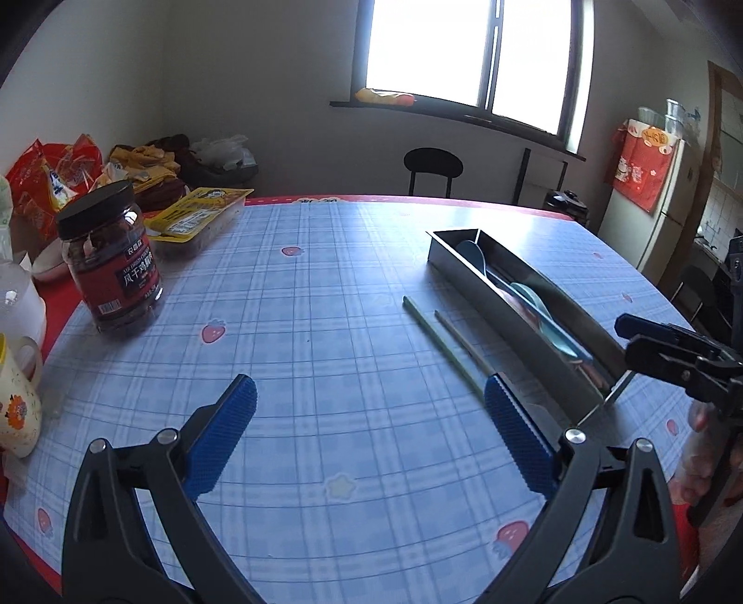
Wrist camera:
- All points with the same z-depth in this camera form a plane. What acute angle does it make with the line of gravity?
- 39 degrees
